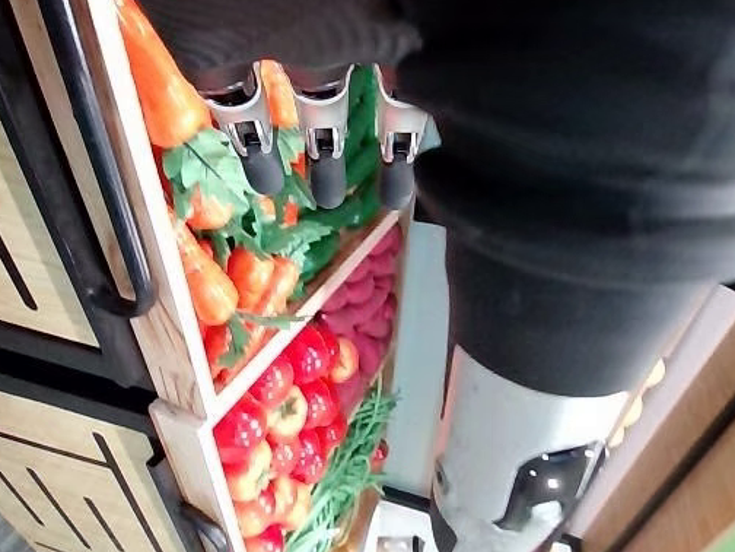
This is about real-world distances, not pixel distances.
<question>I'm wondering how far pixel (180, 175) is from pixel (668, 507). Round it. Reply in plain English.</question>
<answer>My estimate is 124 centimeters.</answer>
<question>Estimate depth: pixel (279, 294). Round it. Reply in plain English.</question>
<answer>Around 42 centimeters.</answer>
<question>Quick one: pixel (127, 371) or pixel (668, 507), which is farther out from the camera? Reply in plain English.</question>
<answer>Pixel (668, 507), I'd say.</answer>
